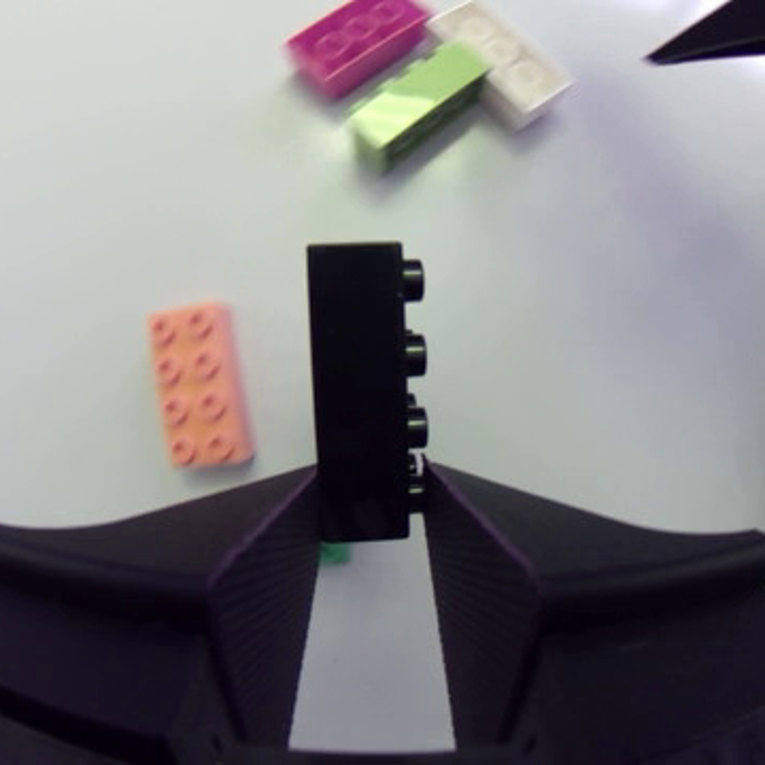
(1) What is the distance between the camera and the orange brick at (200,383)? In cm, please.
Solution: I'd estimate 17.6cm.
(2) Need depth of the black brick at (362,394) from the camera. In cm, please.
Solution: It's roughly 11.3cm from the lens.
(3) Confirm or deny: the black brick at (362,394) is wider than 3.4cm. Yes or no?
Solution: no
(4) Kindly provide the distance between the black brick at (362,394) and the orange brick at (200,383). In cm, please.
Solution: That's roughly 8.9cm.
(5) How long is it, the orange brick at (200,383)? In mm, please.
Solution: Around 62mm, longest side.
